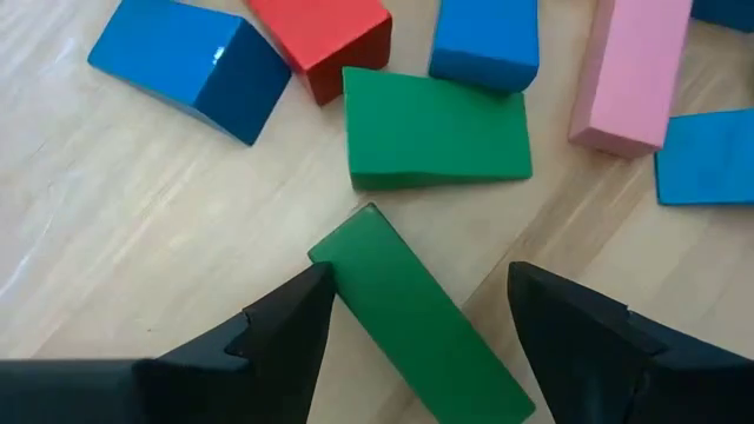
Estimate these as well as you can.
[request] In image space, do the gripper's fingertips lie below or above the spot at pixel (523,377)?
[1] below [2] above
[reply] 2
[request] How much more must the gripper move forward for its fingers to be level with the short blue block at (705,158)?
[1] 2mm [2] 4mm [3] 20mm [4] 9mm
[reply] 3
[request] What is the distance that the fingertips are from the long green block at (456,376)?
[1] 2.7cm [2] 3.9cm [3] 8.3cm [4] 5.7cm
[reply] 1
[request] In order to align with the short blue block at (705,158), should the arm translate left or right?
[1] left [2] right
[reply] 2
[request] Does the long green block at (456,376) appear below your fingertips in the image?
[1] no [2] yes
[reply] 2
